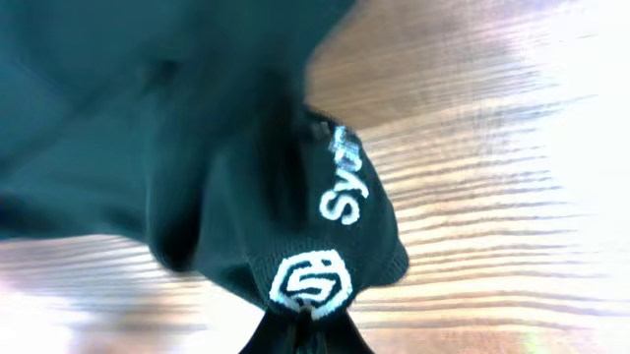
the spot at pixel (576, 262) distance from lens ... 6 in
viewer distance to the spot at pixel (533, 145) ... 5 in
closer to camera (the spot at pixel (273, 330) vs the spot at pixel (31, 55)) ... the spot at pixel (273, 330)
the spot at pixel (167, 67) observed depth ... 6 in
distance the spot at pixel (533, 145) to the spot at pixel (32, 96) ... 11 in
camera range to the spot at pixel (32, 96) ... 7 in
Distance (the spot at pixel (467, 103), the spot at pixel (576, 262)) ... 4 in
the spot at pixel (467, 103) camera depth ... 5 in
